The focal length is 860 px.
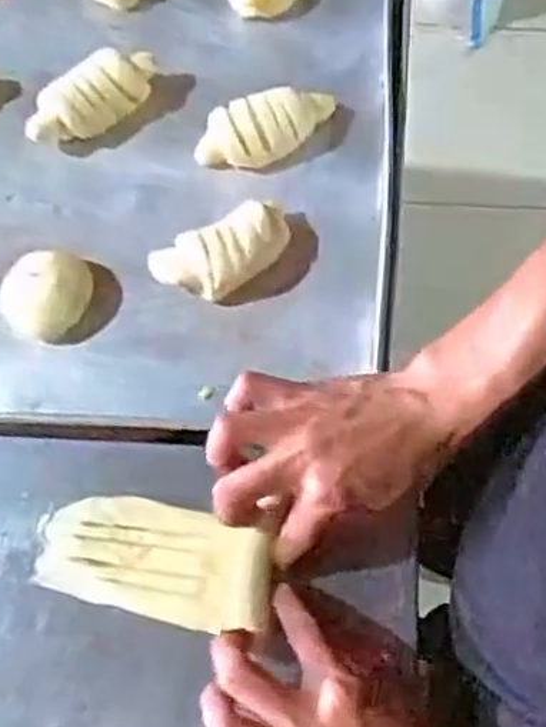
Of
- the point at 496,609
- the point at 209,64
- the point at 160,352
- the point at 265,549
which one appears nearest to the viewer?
the point at 496,609

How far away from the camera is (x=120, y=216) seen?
594 mm

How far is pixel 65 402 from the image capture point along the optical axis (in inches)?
21.02

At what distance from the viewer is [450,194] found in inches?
60.72

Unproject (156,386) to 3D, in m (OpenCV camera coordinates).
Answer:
(-0.072, 0.014, 0.545)

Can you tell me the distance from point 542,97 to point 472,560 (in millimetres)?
1507

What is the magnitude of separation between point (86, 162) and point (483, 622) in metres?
0.40

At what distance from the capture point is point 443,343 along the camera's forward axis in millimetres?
462

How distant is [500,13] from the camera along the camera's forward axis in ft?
5.39

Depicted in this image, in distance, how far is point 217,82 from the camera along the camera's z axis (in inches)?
25.15

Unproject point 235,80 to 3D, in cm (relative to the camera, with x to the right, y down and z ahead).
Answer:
(-2.8, -21.3, 63.8)

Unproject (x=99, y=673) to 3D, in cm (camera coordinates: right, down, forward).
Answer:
(-9.9, 17.7, 50.9)

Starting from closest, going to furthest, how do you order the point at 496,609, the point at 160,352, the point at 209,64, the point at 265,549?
the point at 496,609 < the point at 265,549 < the point at 160,352 < the point at 209,64

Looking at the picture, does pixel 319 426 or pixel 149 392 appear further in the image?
pixel 149 392

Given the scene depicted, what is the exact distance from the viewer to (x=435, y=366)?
0.46 m

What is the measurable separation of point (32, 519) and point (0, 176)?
9.51 inches

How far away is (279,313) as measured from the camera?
561mm

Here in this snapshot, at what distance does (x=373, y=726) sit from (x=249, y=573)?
113mm

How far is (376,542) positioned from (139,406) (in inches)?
6.57

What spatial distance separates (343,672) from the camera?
1.441 ft

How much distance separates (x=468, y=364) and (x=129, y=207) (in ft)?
0.89

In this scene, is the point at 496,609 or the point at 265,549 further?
the point at 265,549
